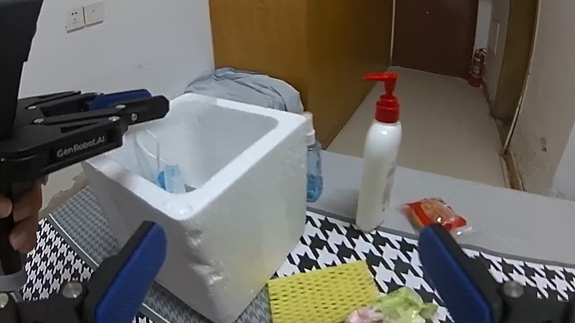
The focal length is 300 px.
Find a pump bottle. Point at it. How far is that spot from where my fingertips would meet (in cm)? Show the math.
Where the fingertips would meet: pixel (294, 220), depth ≈ 12.9 cm
Pump bottle: pixel (377, 171), depth ≈ 32.9 cm
Forward = object depth - fingertip depth = 32.9 - 12.9 = 20.0 cm
Right of the fingertips ≈ 9.5 cm
Down from the fingertips ≈ 0.2 cm
Straight-line distance = √(forward² + right² + down²) = √(20.0² + 9.5² + 0.2²) = 22.1 cm
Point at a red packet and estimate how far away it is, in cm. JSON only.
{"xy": [435, 213], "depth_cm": 36.1}
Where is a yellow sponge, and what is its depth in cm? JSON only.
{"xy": [323, 295], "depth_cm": 27.8}
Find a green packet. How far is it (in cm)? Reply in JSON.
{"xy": [384, 313], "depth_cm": 23.7}
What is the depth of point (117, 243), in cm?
35.1
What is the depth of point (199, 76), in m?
1.613
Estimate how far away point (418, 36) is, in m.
3.355
